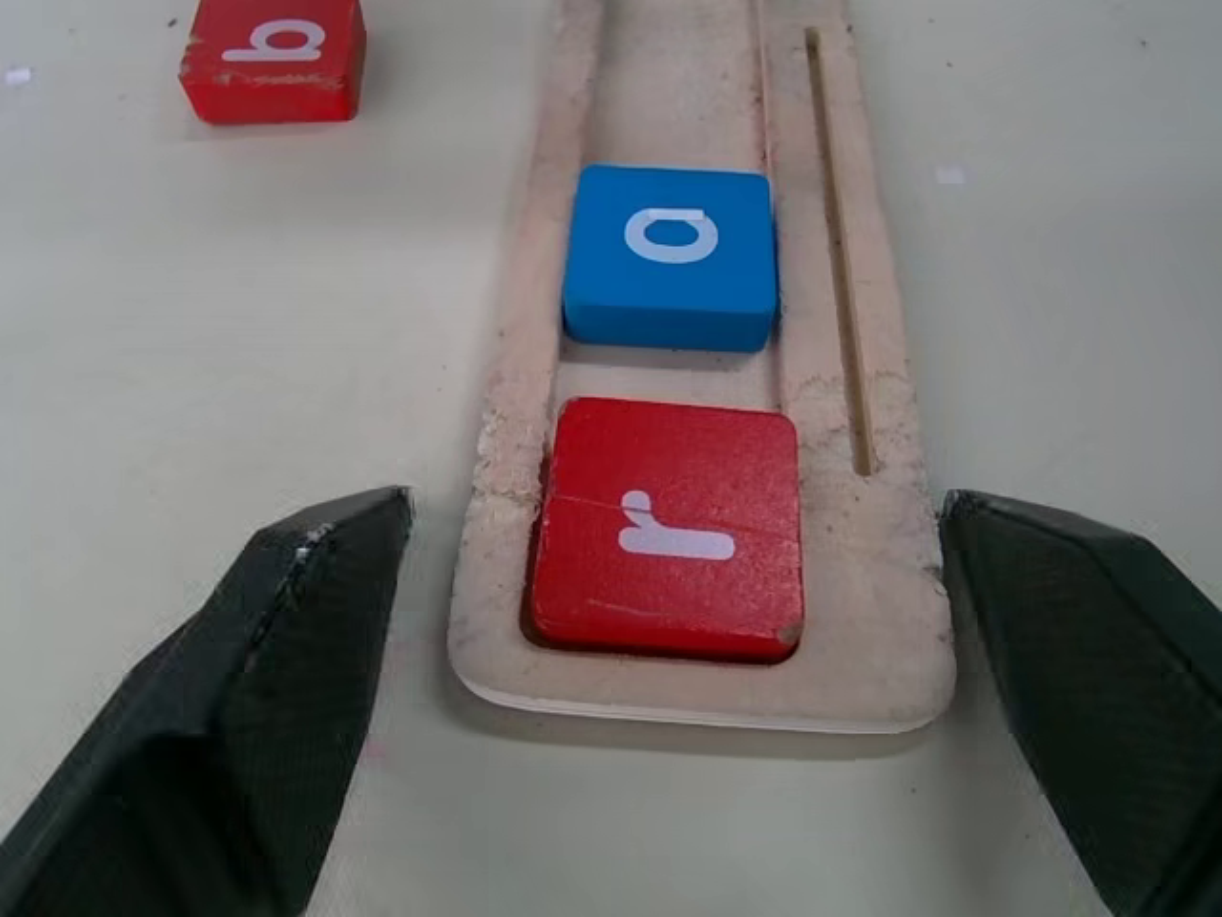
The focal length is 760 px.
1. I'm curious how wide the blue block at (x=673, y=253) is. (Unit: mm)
Maybe 30 millimetres.
